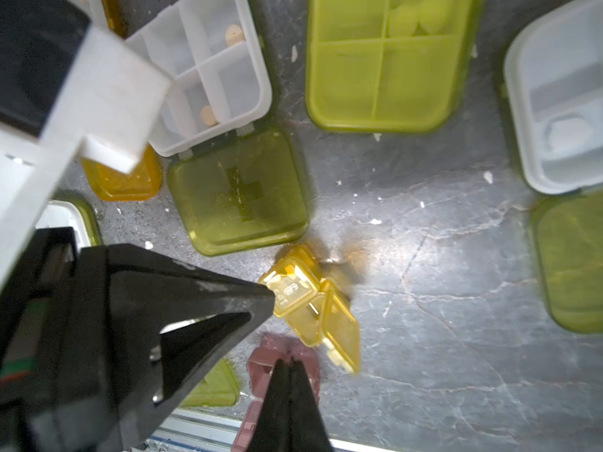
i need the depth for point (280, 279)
Point (280, 279) sits about 0.165 m away.

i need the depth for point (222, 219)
Point (222, 219) sits about 0.192 m away.

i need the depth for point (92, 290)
Point (92, 290) sits about 0.083 m away.

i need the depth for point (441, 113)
Point (441, 113) sits about 0.117 m away.

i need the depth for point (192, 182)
Point (192, 182) sits about 0.183 m away.

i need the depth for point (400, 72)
Point (400, 72) sits about 0.117 m away.

